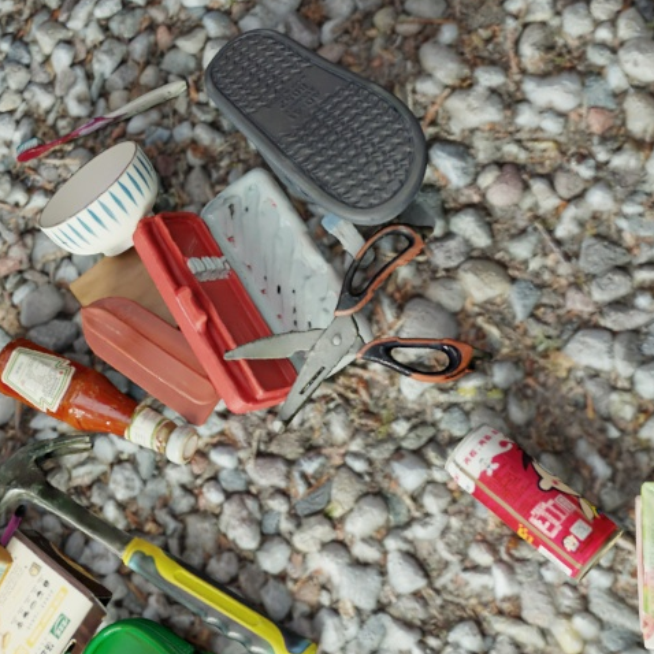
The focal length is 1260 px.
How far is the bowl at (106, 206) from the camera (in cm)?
114.8
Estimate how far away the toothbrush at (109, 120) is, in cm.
120.8
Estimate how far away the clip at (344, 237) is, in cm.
108.7
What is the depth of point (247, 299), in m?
1.059
